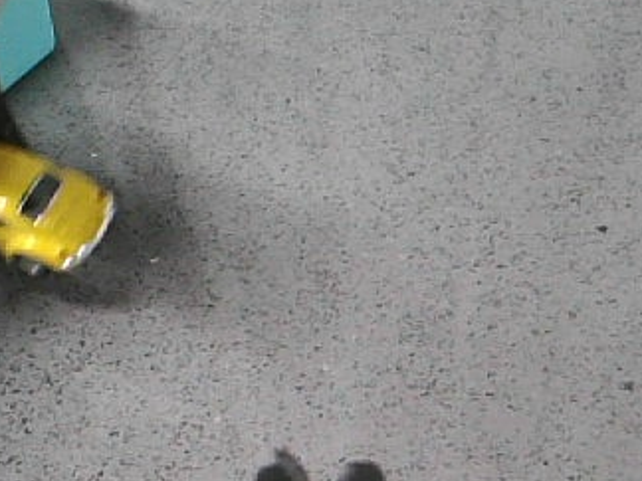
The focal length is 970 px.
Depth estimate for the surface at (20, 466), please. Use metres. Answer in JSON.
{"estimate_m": 0.403}

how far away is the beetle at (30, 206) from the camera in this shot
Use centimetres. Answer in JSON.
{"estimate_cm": 41.4}

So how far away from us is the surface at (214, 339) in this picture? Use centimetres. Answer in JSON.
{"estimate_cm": 44.3}

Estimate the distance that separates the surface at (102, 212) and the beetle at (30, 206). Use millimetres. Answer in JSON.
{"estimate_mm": 33}

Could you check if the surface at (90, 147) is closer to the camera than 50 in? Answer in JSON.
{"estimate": true}

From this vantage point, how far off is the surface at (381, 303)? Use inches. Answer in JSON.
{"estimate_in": 17.9}

